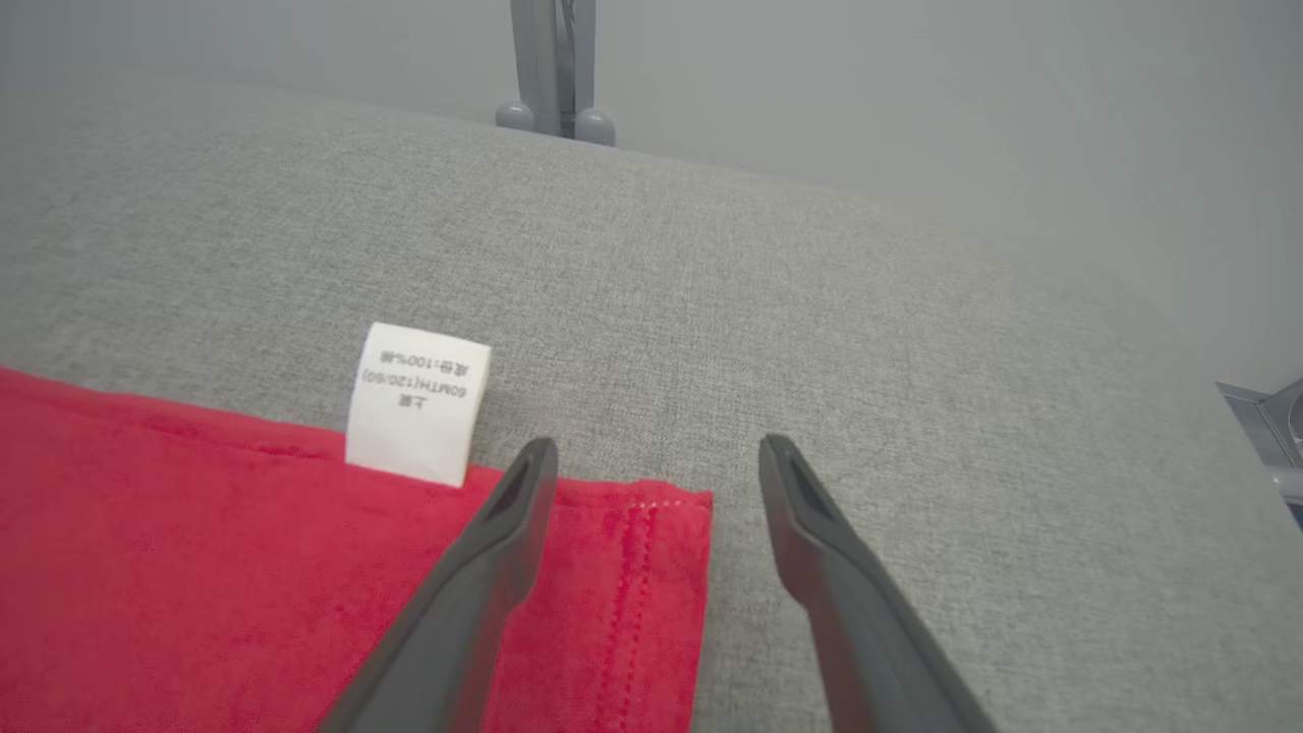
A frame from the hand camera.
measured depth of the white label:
10.2 cm.
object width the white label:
2.5 cm.
